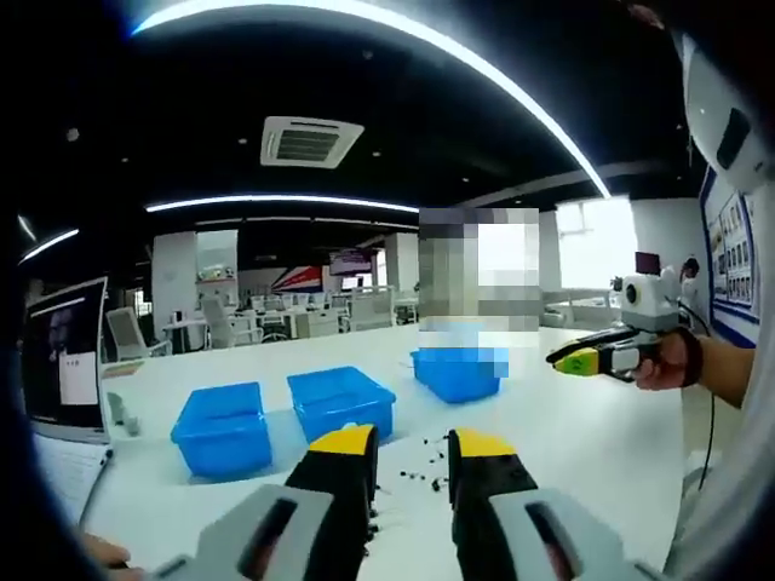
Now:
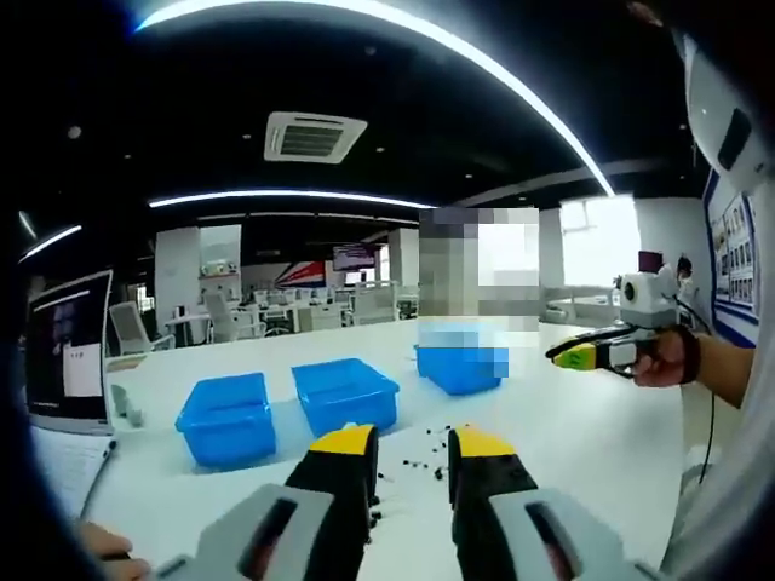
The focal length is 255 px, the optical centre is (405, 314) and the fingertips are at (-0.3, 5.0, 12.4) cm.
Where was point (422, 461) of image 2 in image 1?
[419, 472]
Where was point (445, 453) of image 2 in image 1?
[443, 460]
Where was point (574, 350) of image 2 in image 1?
[576, 355]
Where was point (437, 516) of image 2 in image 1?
[435, 526]
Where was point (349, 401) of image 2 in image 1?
[345, 411]
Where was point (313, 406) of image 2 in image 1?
[308, 416]
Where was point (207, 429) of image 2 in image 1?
[203, 439]
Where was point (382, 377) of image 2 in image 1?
[377, 386]
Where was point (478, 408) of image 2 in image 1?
[477, 415]
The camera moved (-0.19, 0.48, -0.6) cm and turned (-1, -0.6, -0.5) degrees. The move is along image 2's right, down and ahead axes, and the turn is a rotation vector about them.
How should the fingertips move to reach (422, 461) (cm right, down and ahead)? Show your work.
Same point in image 1: (419, 472)
Lens distortion: too large to triangulate
Depth by eye ~ 23.7 cm
Right of the camera ~ 1.7 cm
Down from the camera ~ 15.5 cm
Offset = (right, down, depth) - fingertips = (1.7, 15.5, 23.7) - (-0.3, 5.0, 12.4) = (2.0, 10.5, 11.3) cm
Would closing now pinch that exact spot? no
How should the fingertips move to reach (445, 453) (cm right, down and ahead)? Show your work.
Same point in image 1: (443, 460)
Lens distortion: too large to triangulate
Depth by eye ~ 24.9 cm
Right of the camera ~ 4.3 cm
Down from the camera ~ 15.3 cm
Offset = (right, down, depth) - fingertips = (4.3, 15.3, 24.9) - (-0.3, 5.0, 12.4) = (4.6, 10.3, 12.5) cm
Would closing now pinch that exact spot? no
